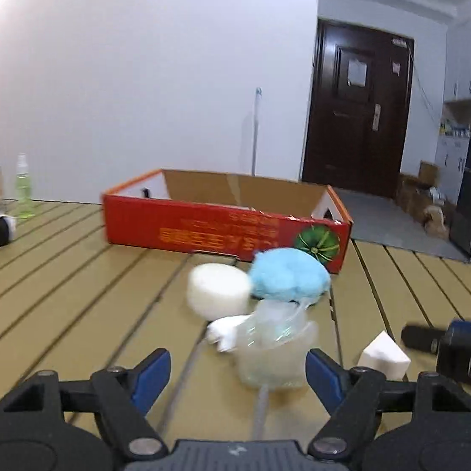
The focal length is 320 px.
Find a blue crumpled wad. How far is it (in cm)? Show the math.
Location: (290, 276)
Opposite edges: (249, 269), (330, 282)
Size in pixels = √((330 − 249)² + (282 − 269)²) = 82 px
Physical size ≈ 8.7 cm
Depth = focal length × physical size ÷ size in pixels = 320 × 8.7 ÷ 82 = 34.0 cm
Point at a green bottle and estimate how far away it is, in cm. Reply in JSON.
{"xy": [23, 192], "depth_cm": 49.3}
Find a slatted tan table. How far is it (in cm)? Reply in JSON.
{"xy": [29, 289], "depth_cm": 30.1}
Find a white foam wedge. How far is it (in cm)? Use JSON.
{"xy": [383, 357], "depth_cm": 22.6}
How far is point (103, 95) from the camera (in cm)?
149.0
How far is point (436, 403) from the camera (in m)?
0.076
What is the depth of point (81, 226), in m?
0.479
